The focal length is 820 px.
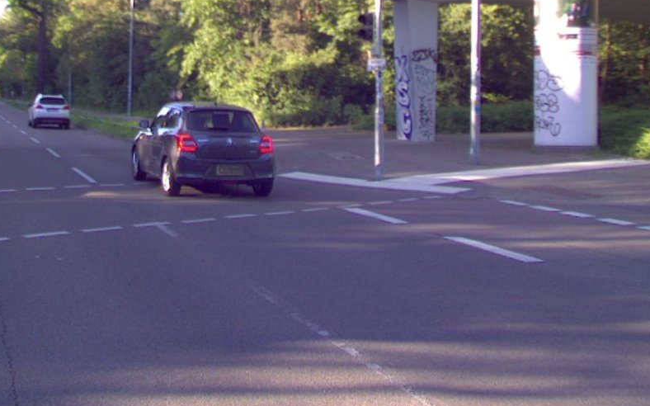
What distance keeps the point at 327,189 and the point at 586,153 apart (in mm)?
7664

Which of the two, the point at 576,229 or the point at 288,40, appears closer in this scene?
the point at 576,229

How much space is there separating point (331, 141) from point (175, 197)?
10.2 metres

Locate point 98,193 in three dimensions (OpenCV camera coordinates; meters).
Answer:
(-3.39, -0.12, 12.12)

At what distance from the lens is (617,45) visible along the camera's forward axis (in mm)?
29836

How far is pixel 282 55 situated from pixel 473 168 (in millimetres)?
17615

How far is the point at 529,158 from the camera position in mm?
17914

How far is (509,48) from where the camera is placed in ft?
115

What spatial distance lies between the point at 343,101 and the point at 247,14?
906 centimetres

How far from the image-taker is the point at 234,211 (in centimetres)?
1079

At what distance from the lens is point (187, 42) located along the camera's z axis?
1505 inches

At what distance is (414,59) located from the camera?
22676 mm

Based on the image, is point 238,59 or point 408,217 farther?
point 238,59

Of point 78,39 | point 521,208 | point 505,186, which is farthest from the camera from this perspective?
point 78,39

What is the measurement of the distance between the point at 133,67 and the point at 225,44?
684 inches

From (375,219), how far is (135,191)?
4.13 metres

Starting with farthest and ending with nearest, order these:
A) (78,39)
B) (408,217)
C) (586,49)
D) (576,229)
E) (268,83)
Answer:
(78,39)
(268,83)
(586,49)
(408,217)
(576,229)

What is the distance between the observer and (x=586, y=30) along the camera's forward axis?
62.4 ft

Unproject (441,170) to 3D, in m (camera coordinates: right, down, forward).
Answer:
(2.18, -0.63, 16.19)

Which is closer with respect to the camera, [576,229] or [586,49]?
[576,229]

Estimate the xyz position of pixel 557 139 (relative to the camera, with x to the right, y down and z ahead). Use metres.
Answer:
(5.17, -1.45, 19.39)

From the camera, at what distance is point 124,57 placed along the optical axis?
172 feet

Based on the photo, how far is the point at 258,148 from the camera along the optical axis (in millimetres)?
11344
